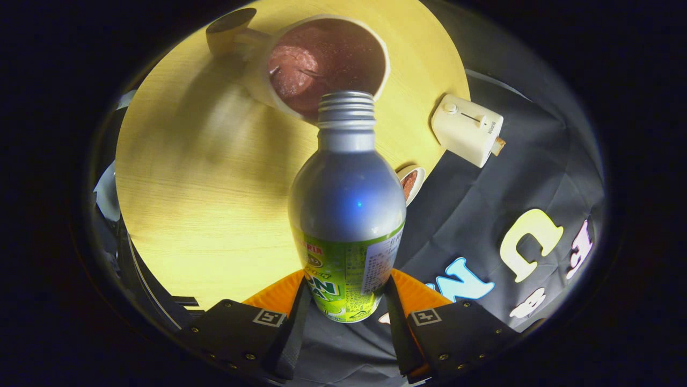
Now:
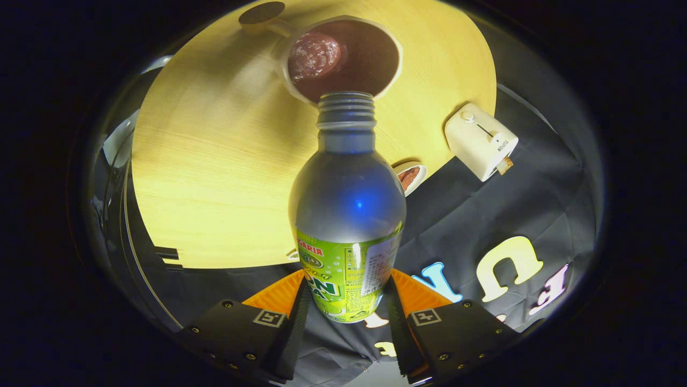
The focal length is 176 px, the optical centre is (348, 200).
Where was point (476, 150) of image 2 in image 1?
[468, 138]
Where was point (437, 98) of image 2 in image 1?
[416, 96]
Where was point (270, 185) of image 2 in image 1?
[274, 221]
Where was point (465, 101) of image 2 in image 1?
[442, 93]
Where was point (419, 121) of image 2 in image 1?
[406, 123]
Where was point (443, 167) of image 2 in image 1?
[438, 164]
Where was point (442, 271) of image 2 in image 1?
[465, 265]
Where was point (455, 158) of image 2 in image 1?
[447, 152]
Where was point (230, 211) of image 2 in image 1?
[239, 255]
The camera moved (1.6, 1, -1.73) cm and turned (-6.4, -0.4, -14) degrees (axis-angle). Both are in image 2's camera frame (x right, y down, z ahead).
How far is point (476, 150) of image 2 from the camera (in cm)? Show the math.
Same point in image 1: (468, 138)
Lens distortion: too large to triangulate
Depth by eye ≈ 29.8 cm
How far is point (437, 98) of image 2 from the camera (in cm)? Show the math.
Same point in image 1: (416, 96)
Lens distortion: too large to triangulate
Depth by eye ≈ 27.4 cm
